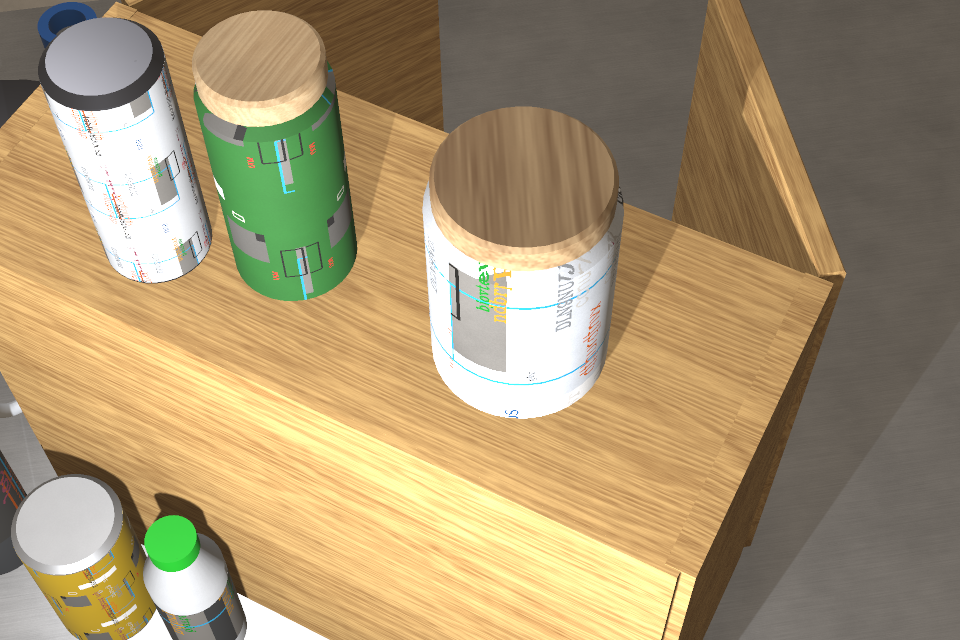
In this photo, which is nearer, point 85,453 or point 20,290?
point 20,290

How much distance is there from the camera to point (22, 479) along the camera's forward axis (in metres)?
1.012

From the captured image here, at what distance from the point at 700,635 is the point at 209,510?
1.009ft

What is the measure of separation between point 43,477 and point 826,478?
54.7cm

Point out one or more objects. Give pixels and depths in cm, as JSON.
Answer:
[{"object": "bottle", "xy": [191, 583], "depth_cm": 84.9}, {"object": "can", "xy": [127, 146], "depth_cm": 62.1}]

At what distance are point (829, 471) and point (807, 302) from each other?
1.123 ft

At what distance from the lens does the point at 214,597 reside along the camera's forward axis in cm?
86.8

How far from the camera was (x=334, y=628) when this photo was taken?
3.019 ft

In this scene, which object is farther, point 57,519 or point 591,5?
point 591,5

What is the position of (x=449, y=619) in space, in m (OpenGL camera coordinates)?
(-0.017, -0.166, -0.802)

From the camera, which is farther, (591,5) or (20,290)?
(591,5)

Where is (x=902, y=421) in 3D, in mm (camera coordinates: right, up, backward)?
(301, -72, -1031)

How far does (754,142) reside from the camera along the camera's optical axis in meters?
0.780

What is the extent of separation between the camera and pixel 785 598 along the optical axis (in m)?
0.958

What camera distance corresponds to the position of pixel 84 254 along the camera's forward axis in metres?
0.719

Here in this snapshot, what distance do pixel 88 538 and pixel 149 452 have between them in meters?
0.072

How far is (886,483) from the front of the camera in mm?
1004

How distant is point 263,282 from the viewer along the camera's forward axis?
2.252 feet
